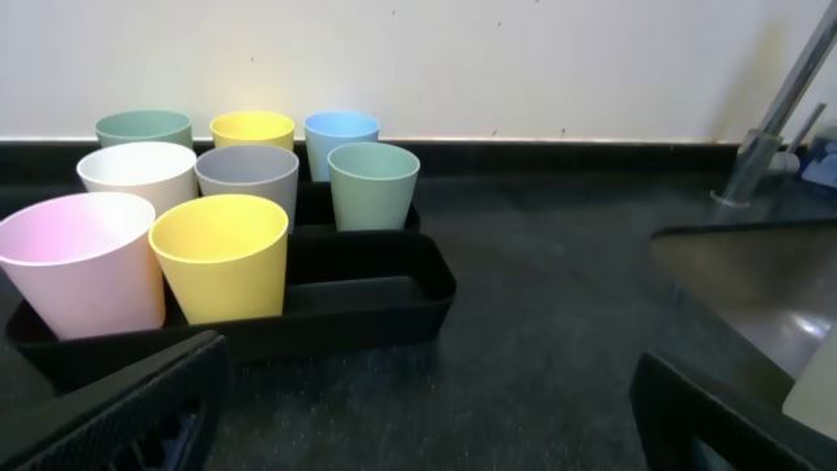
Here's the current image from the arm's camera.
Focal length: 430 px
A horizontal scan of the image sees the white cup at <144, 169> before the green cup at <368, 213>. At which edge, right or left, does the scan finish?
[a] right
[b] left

a

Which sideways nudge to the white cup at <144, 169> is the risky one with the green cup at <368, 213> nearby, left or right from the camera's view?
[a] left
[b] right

b

